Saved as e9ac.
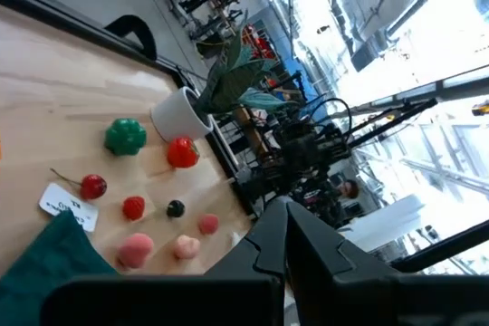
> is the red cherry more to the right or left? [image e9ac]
left
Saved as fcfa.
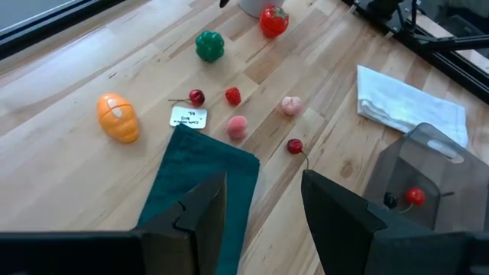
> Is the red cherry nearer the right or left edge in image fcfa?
right
